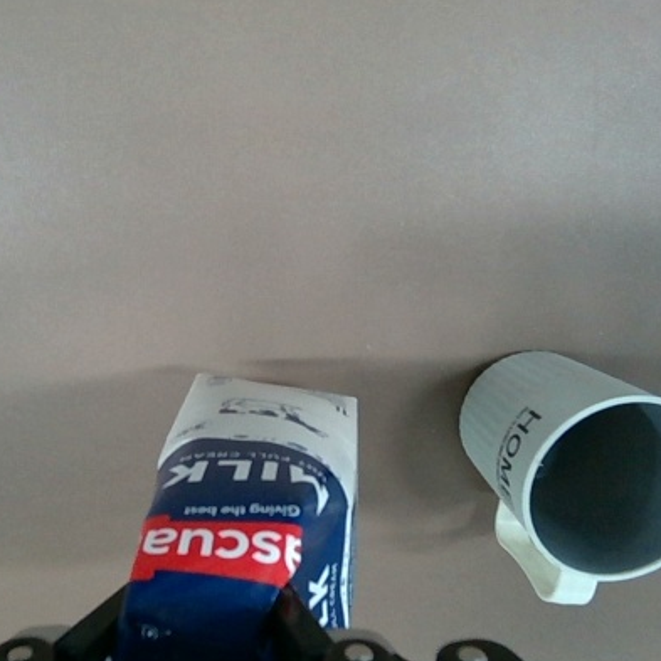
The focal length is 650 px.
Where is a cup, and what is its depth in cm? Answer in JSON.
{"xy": [602, 470], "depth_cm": 33.1}
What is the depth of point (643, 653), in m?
0.394
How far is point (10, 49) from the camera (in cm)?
31.2
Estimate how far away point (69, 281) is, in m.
0.339
